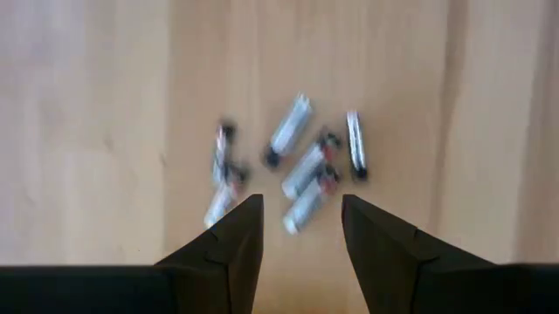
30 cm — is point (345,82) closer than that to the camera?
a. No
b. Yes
b
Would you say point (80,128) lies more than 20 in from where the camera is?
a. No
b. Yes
a
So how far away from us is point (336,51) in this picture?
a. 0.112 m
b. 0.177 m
b
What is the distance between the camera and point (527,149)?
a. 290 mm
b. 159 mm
b
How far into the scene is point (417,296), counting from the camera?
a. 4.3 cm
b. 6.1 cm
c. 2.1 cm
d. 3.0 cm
b
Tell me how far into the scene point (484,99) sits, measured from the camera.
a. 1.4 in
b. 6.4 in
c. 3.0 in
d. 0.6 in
b
